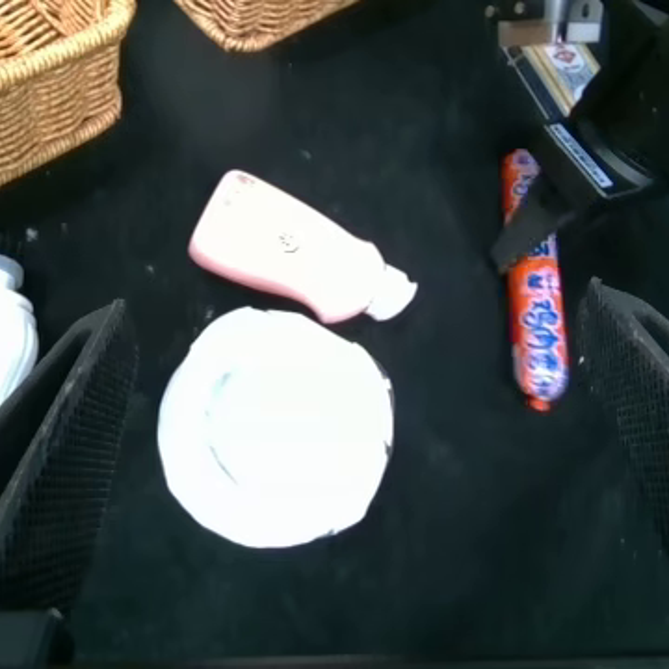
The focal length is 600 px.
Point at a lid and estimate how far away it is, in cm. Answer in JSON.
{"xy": [275, 428], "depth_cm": 25.3}
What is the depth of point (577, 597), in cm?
30.0
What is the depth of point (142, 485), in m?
0.256
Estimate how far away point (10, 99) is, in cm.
24.7
